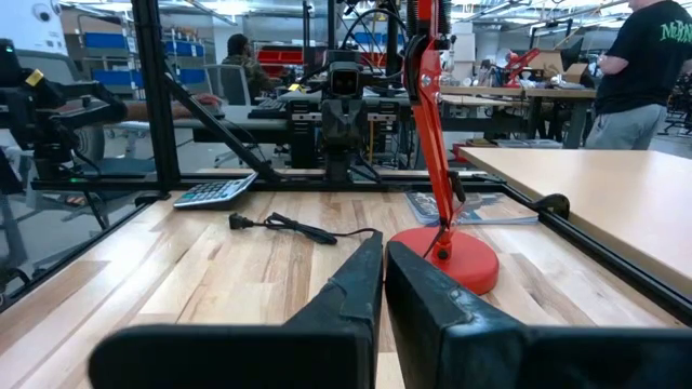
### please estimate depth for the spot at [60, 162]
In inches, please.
28.8 inches

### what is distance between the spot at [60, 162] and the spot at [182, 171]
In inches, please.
9.4 inches

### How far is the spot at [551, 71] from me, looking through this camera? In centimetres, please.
292.5 centimetres

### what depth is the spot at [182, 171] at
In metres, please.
0.870 metres

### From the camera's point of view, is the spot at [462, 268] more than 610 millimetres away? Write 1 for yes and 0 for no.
0

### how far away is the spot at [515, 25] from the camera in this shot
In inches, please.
173.4 inches

